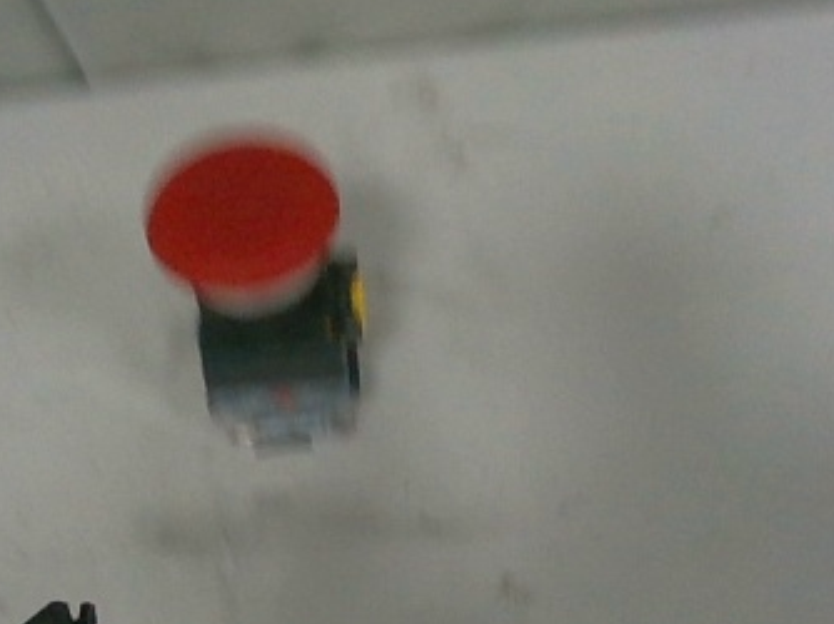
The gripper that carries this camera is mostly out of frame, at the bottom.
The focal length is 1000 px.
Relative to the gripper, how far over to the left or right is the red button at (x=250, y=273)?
2.9 cm to the left.
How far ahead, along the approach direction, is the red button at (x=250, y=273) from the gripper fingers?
8.7 cm.
